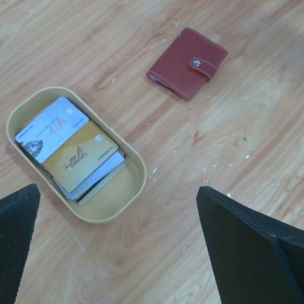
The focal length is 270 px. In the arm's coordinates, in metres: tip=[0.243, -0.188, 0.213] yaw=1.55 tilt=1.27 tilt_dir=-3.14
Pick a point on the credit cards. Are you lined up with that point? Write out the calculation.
Credit cards: at (70, 142)
Where the gripper would land, going straight down: (127, 233)
Gap right in the picture ~ -0.074 m
Gap up in the picture ~ 0.107 m
Picture right, in the arm's axes = (cos(yaw), sin(yaw)) = (cos(1.55), sin(1.55)) = (0.021, 1.000)
Picture up, in the arm's axes = (-sin(yaw), cos(yaw)) = (-1.000, 0.021)
Move = gap right * picture right + gap up * picture up = -0.074 * (0.021, 1.000) + 0.107 * (-1.000, 0.021) = (-0.109, -0.072) m
Target = tip + move = (0.243, -0.188) + (-0.109, -0.072) = (0.134, -0.260) m
Length of the move = sqrt((-0.109)**2 + (-0.072)**2) = 0.131 m
Lined up (within 0.02 m)? 0.131 >= 0.02, so no
